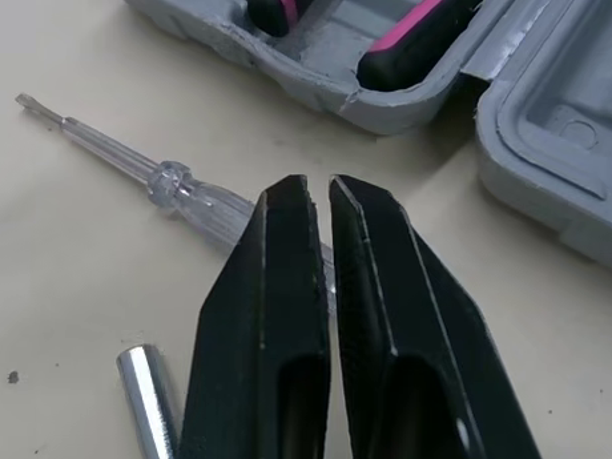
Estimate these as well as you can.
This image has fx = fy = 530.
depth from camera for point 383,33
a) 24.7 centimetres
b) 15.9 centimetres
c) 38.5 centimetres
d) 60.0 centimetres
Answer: b) 15.9 centimetres
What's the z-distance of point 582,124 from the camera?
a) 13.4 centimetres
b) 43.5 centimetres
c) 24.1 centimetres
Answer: a) 13.4 centimetres
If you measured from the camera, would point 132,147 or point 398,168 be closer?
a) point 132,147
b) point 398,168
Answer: b) point 398,168
